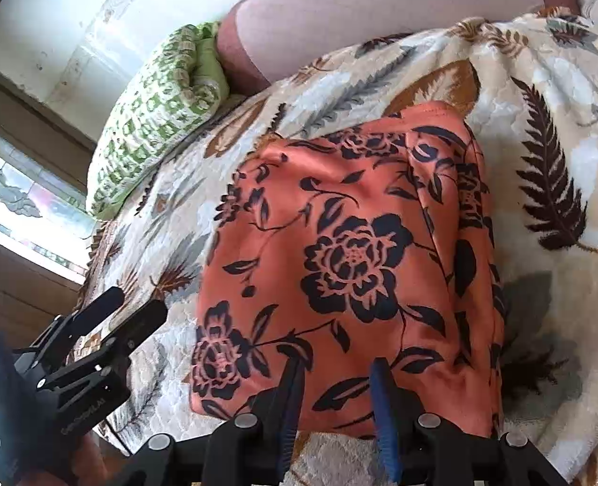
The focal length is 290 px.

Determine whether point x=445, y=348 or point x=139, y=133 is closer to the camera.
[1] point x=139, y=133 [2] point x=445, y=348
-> [2]
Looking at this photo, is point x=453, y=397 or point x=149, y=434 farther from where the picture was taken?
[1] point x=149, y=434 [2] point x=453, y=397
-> [1]
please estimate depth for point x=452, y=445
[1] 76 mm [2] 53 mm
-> [2]
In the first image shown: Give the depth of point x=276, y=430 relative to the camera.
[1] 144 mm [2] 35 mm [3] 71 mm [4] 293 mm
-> [3]
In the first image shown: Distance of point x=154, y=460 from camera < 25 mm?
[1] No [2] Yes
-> [1]
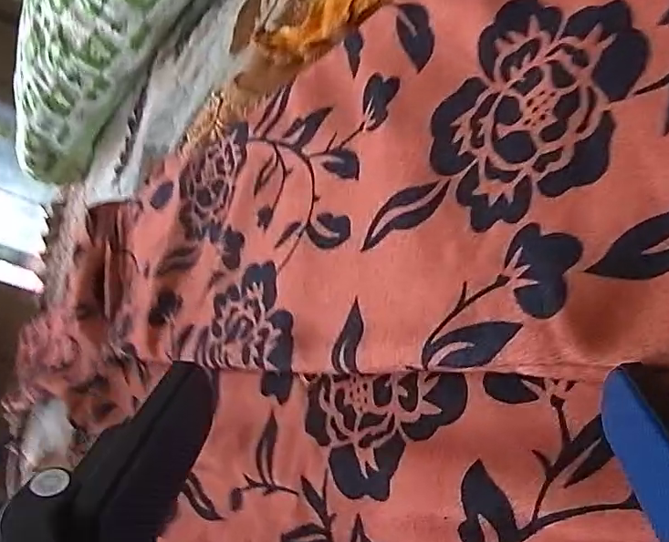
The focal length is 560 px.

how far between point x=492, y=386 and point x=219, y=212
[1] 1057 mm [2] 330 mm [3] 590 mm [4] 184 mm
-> [4]
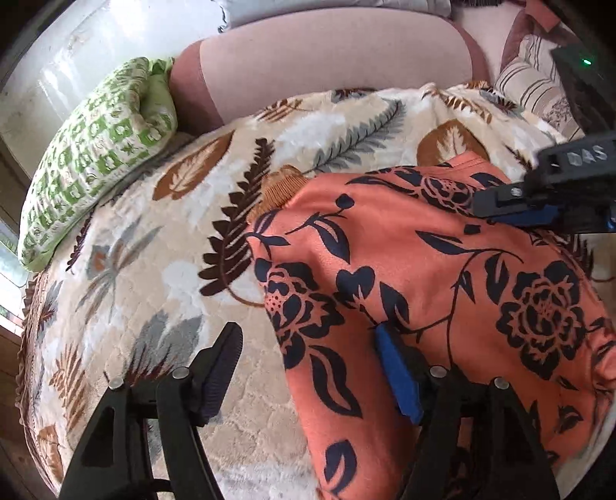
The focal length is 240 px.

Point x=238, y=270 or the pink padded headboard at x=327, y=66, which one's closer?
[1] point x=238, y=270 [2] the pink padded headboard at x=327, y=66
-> [1]
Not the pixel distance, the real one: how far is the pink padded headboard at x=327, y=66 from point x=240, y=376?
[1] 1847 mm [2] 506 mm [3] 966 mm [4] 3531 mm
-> [2]
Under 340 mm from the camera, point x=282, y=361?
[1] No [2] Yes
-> [2]
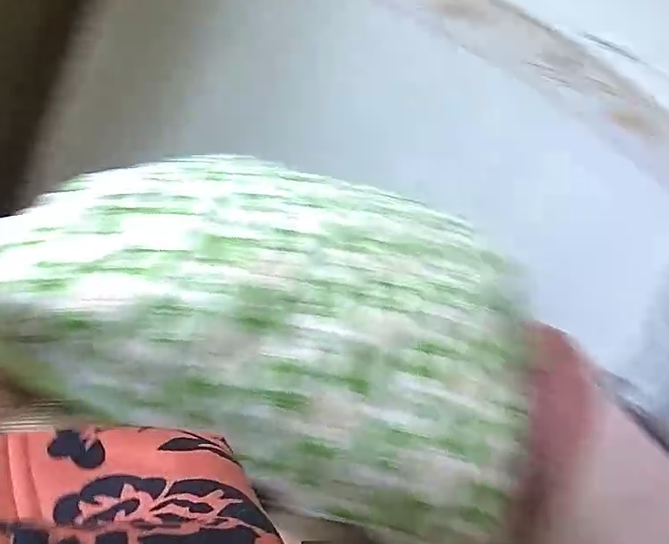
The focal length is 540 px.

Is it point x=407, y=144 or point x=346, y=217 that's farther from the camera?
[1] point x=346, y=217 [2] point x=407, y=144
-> [2]
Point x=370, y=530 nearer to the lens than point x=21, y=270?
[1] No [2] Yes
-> [1]
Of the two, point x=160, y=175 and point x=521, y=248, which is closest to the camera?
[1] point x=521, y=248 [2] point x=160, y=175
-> [2]
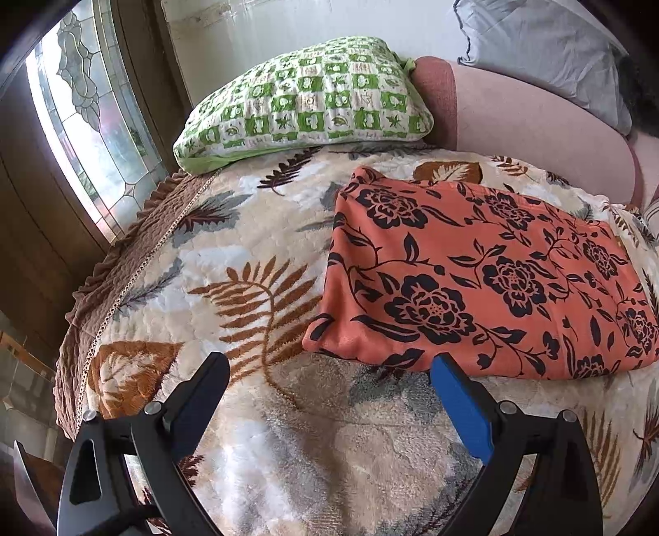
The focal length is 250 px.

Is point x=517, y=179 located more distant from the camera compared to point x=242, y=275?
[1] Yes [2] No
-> [1]
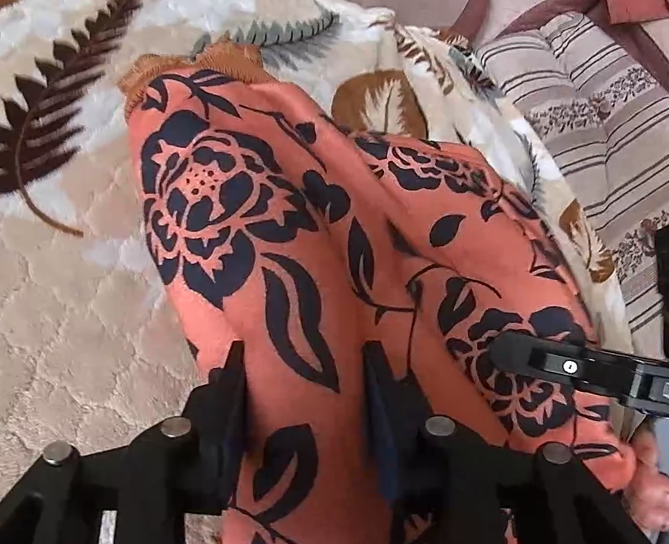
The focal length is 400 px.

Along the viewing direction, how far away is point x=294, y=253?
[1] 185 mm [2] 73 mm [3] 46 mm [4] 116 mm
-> [4]
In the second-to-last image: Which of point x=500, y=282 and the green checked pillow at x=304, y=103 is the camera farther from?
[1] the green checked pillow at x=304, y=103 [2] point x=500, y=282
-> [1]
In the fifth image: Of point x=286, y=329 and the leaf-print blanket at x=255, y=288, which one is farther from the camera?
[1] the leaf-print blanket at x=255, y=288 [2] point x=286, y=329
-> [1]
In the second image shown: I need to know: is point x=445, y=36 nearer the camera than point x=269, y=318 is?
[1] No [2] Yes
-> [2]
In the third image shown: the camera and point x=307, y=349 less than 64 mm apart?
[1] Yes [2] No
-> [2]
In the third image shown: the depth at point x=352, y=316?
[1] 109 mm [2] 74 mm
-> [1]
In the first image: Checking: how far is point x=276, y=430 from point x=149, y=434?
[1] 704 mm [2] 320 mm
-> [2]
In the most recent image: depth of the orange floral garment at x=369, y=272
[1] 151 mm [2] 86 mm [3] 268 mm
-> [1]
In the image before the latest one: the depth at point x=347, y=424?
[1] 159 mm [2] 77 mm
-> [1]
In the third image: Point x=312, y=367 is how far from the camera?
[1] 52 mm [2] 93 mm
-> [2]
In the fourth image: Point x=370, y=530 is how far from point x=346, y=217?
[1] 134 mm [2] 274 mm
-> [2]
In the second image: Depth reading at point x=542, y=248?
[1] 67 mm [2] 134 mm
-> [2]
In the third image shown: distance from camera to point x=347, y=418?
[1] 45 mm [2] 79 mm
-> [2]
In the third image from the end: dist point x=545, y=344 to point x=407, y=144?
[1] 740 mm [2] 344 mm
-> [2]
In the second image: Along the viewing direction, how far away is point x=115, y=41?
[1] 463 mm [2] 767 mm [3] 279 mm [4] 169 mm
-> [1]
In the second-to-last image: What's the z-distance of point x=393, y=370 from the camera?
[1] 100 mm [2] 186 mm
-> [2]
